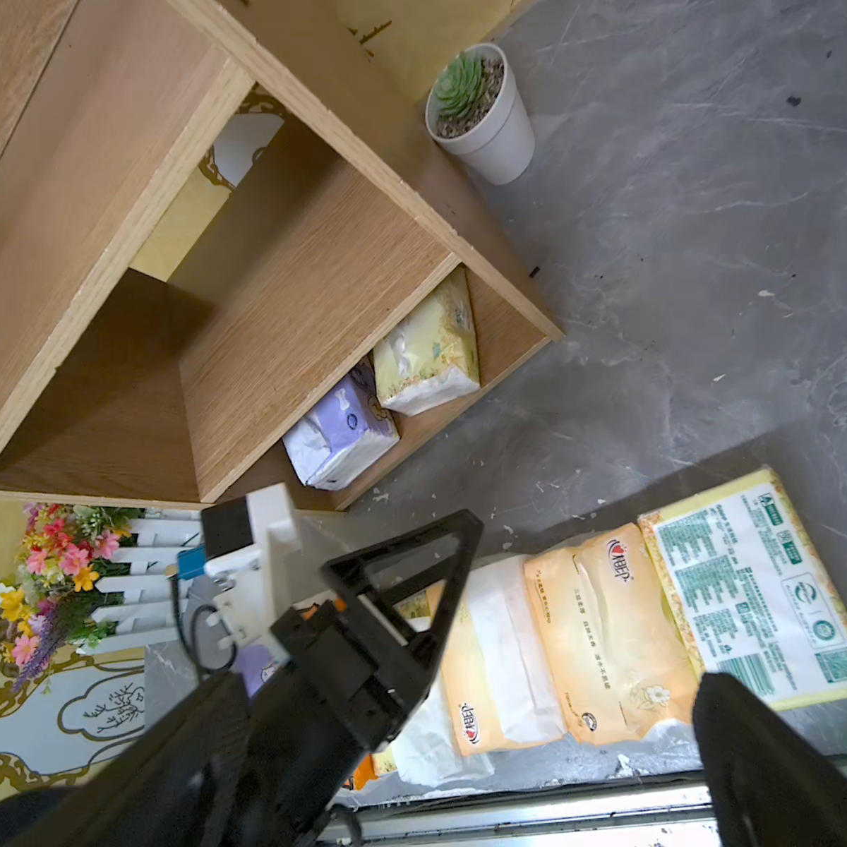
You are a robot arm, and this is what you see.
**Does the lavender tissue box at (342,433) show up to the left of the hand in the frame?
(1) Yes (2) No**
1

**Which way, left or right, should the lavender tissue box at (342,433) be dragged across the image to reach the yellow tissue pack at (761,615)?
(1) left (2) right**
2

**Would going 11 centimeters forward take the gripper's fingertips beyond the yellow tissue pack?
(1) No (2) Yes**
1

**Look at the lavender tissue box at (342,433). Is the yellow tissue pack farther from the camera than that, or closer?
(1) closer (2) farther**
1

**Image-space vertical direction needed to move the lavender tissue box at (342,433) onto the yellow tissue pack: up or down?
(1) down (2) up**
1

